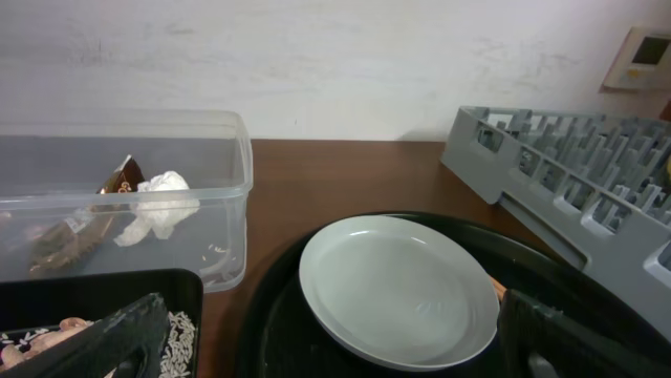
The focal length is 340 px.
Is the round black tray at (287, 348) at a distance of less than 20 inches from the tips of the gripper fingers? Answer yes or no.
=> yes
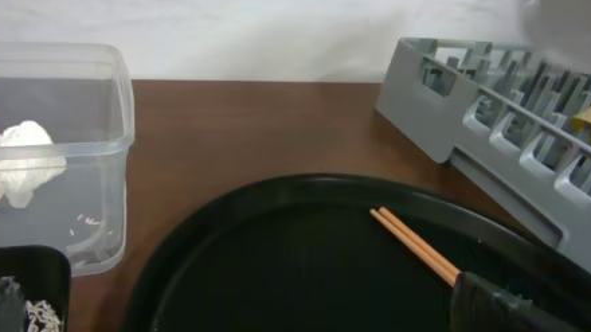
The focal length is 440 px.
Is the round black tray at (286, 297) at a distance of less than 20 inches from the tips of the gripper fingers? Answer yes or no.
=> yes
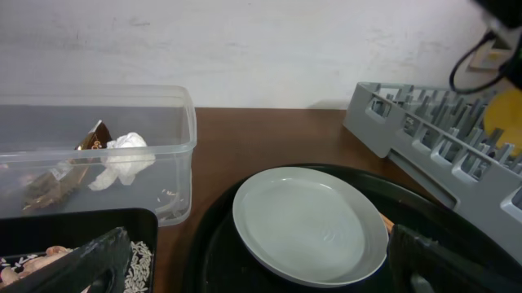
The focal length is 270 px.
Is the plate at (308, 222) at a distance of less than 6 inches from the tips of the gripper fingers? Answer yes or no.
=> no
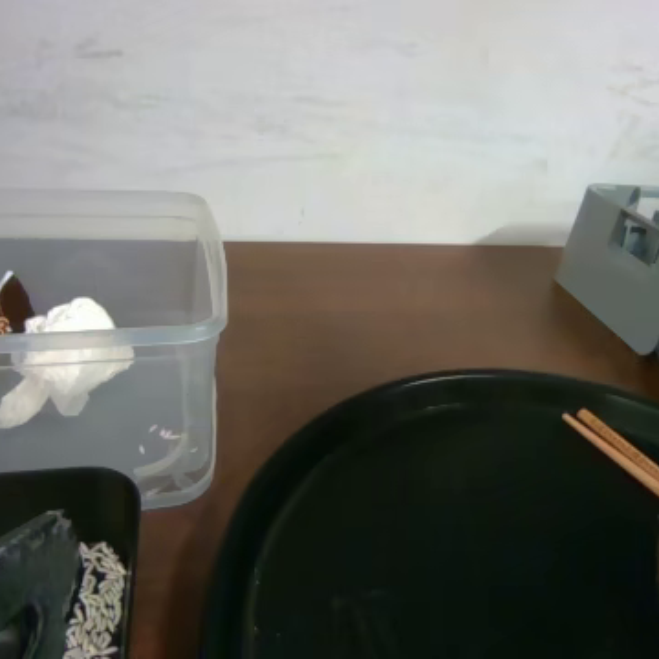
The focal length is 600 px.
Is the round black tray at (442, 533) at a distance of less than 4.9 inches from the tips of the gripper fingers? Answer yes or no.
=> no
